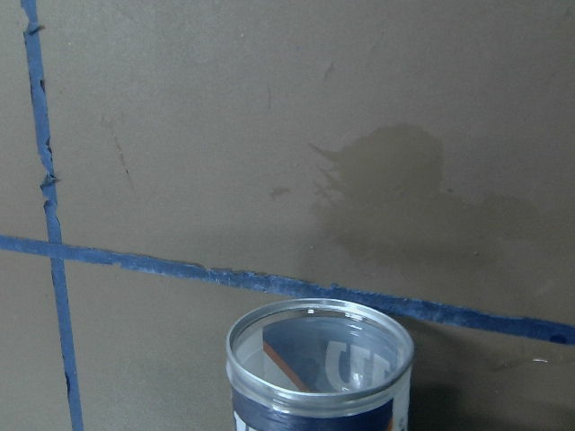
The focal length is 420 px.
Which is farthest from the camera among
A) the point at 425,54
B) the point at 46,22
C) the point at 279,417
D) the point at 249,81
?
the point at 46,22

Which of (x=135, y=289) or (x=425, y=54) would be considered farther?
(x=135, y=289)

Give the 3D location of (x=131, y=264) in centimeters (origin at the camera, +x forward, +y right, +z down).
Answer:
(24.1, -9.0, 2.7)

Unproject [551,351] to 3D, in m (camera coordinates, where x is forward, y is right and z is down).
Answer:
(0.184, 0.116, 0.059)

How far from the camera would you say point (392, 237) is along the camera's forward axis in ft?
0.633

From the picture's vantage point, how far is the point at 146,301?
0.244m

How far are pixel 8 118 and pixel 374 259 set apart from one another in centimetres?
22.2

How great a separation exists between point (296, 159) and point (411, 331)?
0.099 metres

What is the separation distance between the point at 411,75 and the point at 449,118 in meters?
0.024

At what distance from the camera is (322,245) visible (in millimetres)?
204

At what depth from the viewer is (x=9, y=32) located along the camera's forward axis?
228 mm

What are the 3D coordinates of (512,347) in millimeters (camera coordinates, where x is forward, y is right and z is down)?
(188, 102, 58)

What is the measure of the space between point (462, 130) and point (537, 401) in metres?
0.129

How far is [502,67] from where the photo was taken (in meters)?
0.165

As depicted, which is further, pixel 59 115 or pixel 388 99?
pixel 59 115

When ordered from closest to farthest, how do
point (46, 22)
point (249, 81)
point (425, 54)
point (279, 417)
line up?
point (279, 417)
point (425, 54)
point (249, 81)
point (46, 22)

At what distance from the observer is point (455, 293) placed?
0.191 m

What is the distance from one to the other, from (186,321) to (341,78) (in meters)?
0.156

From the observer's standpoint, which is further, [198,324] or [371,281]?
[198,324]

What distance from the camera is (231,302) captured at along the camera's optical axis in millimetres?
227

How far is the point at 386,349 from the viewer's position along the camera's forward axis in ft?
0.620

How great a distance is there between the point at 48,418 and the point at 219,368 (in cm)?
15.3

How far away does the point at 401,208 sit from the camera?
0.189m
